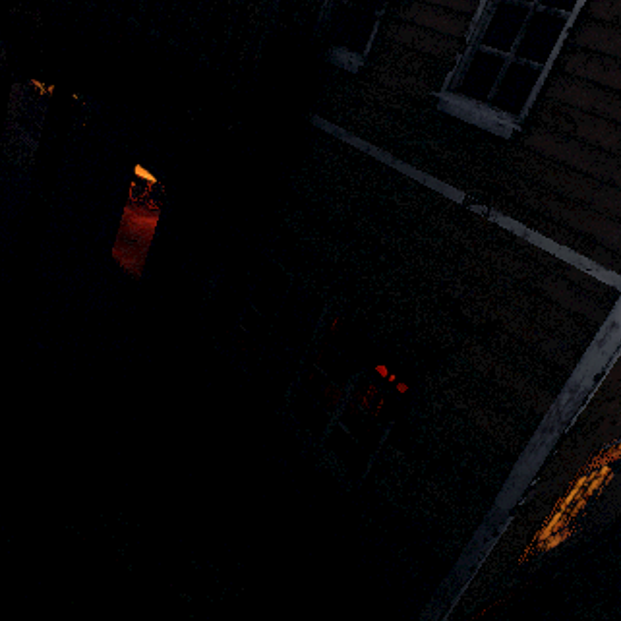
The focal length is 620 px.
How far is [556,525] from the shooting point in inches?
288

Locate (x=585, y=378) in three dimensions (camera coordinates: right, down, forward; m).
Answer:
(2.15, 0.52, 4.87)

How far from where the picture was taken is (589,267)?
191 inches

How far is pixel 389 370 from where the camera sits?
6290mm

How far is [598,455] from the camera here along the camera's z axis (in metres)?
6.76

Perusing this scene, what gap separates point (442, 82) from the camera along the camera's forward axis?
5.80m

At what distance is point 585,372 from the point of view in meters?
4.86

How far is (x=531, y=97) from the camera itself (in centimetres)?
515

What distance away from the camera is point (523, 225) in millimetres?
5231

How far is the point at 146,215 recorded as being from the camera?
46.9 feet
